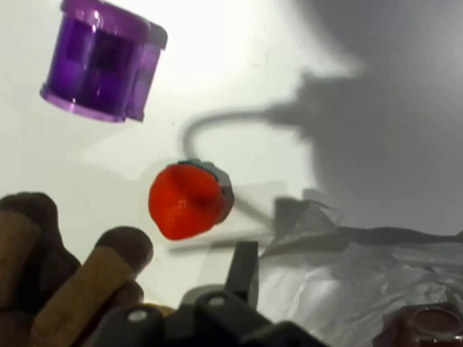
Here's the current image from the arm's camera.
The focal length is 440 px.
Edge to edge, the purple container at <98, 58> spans 5.7 cm.
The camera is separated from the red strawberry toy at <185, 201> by 26.1 cm.
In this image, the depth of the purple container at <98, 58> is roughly 23.5 cm.
